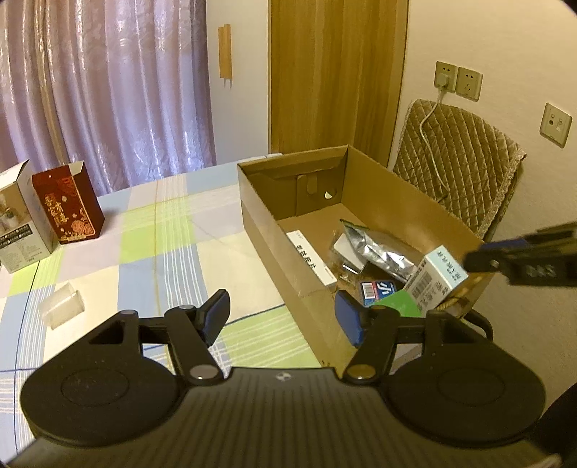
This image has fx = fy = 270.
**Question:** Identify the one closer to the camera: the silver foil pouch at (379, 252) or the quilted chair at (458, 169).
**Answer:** the silver foil pouch

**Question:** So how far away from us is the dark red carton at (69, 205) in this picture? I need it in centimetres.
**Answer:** approx. 38.3 centimetres

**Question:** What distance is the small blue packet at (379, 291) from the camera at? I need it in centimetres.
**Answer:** approx. 32.9 centimetres

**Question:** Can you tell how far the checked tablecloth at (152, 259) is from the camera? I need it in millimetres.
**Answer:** approx. 412 millimetres

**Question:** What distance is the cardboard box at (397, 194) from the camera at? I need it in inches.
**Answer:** approx. 15.1 inches

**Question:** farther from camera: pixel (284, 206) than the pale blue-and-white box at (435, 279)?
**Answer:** yep

